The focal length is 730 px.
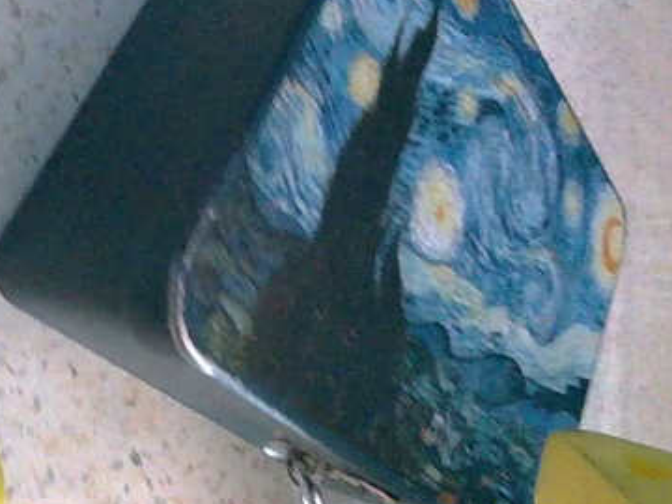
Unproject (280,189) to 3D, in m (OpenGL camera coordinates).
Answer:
(-0.010, 0.012, -0.136)

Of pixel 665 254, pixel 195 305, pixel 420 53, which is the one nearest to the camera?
pixel 195 305

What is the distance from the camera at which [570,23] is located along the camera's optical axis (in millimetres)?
412

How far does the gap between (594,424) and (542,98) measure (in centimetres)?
30.9

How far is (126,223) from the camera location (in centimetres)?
13.8

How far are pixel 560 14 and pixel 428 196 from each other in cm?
27.8

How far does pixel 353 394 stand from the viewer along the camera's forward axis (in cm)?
15.5

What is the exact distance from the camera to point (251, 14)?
15.2cm

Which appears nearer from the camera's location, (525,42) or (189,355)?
(189,355)

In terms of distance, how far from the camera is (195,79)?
151mm

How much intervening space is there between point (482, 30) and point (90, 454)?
15.1 cm

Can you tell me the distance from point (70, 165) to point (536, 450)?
152mm

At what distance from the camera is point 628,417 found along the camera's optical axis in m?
0.513

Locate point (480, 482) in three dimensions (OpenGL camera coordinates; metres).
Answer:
(0.037, -0.059, -0.196)

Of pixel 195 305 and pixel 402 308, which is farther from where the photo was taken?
pixel 402 308

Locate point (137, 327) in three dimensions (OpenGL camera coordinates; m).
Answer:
(-0.035, -0.013, -0.127)

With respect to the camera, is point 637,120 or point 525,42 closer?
point 525,42

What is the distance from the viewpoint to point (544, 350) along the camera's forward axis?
22.1 cm

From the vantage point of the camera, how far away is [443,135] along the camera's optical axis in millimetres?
175

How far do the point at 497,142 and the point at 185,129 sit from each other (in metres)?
0.089

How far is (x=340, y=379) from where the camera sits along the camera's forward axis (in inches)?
5.96

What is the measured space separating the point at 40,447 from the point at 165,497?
4.7cm

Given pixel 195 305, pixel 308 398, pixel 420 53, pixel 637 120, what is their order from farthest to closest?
pixel 637 120
pixel 420 53
pixel 308 398
pixel 195 305
